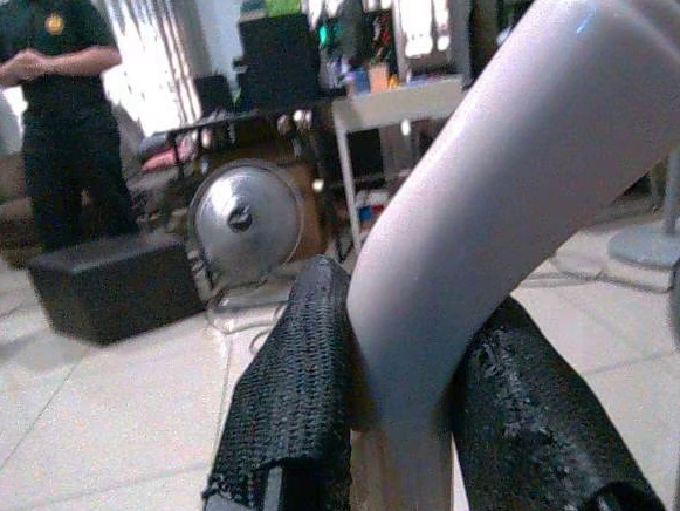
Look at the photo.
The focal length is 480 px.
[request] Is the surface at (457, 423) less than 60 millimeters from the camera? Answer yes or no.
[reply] no
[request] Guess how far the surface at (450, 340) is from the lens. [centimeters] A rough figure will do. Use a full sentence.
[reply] In camera coordinates, the surface at (450, 340) has a depth of 7 centimeters.
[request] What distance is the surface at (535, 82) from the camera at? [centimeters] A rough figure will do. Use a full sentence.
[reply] The range from the camera to the surface at (535, 82) is 6 centimeters.
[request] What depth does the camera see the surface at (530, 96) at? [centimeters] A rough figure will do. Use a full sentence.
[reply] The surface at (530, 96) lies at roughly 6 centimeters from the camera.
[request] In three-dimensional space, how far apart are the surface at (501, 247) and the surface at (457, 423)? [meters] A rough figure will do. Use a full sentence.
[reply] The Euclidean distance from the surface at (501, 247) to the surface at (457, 423) measures 0.03 meters.
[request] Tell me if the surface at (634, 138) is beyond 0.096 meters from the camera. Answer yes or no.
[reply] no
